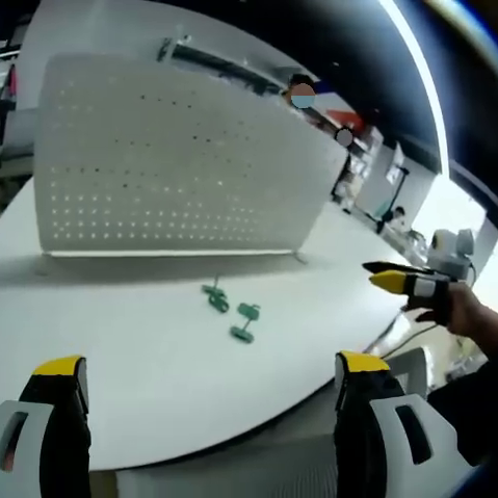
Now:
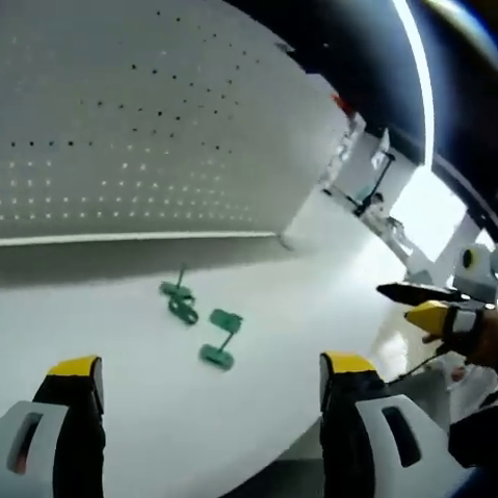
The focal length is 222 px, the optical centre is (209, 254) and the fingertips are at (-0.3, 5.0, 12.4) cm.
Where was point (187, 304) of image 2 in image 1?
[221, 299]
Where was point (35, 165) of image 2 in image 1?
[100, 197]
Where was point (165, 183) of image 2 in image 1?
[199, 210]
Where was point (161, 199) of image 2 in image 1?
[194, 223]
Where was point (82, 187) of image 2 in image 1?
[135, 214]
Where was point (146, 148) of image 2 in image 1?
[181, 182]
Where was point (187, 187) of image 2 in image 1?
[217, 214]
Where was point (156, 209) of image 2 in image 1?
[193, 231]
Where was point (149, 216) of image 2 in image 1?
[184, 238]
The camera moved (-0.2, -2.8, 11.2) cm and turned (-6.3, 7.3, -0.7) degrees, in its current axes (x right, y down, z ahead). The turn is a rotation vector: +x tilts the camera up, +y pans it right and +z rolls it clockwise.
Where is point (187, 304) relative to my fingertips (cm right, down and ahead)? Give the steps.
Same point in image 1: (221, 299)
Lens distortion: small
Corrected for the turn = (221, 299) rotated by (6.3, -7.3, 0.7) degrees = (192, 274)
Parallax in y = 274 - 304 = -30 px
Pixels from centre = 274 - 254 = 20 px
Depth = (focal length × move down - pixels from centre × move ahead) / parallax = (222 × (-2.8) - 20 × 11.2) / (-30) = (-621.6 - 224) / (-30) = -845.6 / (-30) = 28.2 cm
Right of the camera ≈ -2.9 cm
Down from the camera ≈ 6.5 cm
Offset = (right, down, depth) - fingertips = (-2.9, 6.5, 28.2) - (-0.3, 5.0, 12.4) = (-2.6, 1.5, 15.8) cm
Between the fingers? no
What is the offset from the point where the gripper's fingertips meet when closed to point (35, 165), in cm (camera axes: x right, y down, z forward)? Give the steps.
Same point in image 1: (100, 197)
Lens distortion: too large to triangulate
Depth ≈ 19.1 cm
Right of the camera ≈ -21.1 cm
Down from the camera ≈ -10.8 cm
Offset = (right, down, depth) - fingertips = (-21.1, -10.8, 19.1) - (-0.3, 5.0, 12.4) = (-20.8, -15.8, 6.7) cm
Between the fingers? no
